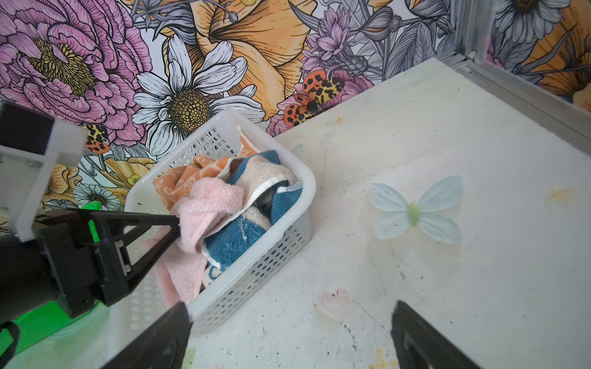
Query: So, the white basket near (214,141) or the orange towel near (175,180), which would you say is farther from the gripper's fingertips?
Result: the white basket
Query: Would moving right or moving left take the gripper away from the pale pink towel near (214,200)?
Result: right
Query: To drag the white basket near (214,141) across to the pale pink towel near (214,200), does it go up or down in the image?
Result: down
